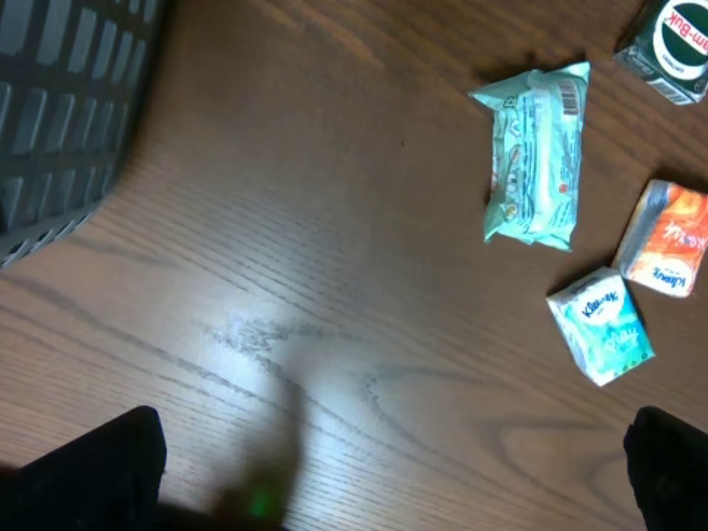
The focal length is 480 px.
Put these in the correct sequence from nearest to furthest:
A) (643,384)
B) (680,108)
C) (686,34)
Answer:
(686,34)
(680,108)
(643,384)

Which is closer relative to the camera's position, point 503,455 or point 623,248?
point 623,248

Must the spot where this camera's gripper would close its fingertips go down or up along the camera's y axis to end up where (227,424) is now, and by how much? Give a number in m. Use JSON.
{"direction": "down", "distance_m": 0.089}

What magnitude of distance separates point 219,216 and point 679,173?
33.7 centimetres

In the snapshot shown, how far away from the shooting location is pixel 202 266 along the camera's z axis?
35.2cm

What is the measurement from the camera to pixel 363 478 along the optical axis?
390 millimetres

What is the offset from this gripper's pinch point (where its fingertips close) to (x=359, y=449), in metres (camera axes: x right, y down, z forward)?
(-0.002, 0.113, 0.289)

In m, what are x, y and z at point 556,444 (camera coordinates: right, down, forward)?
(0.169, 0.149, 0.384)

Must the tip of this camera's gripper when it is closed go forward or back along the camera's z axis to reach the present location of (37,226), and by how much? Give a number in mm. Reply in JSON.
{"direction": "forward", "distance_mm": 136}

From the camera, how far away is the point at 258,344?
0.36 meters

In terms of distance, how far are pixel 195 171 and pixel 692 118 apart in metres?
0.36

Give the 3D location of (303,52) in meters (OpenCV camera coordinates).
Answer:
(-0.033, -0.141, 0.320)

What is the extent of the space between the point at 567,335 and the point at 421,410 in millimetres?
127

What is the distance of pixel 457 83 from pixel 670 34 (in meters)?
0.14

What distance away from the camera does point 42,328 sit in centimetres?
36.2

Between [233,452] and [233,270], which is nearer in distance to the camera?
[233,270]

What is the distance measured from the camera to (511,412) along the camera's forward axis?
37.8 cm

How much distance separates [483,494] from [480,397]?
9.1cm

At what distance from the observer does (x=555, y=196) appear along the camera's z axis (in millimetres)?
306

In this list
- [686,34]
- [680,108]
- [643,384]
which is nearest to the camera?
[686,34]

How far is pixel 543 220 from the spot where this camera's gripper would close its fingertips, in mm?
252

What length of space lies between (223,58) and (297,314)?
182mm

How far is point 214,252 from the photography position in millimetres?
349

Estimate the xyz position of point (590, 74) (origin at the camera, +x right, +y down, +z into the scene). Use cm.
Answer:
(16.5, -13.3, 32.0)

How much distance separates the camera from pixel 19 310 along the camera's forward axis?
359 mm

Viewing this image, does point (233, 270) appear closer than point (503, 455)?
Yes

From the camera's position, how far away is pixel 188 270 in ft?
1.16
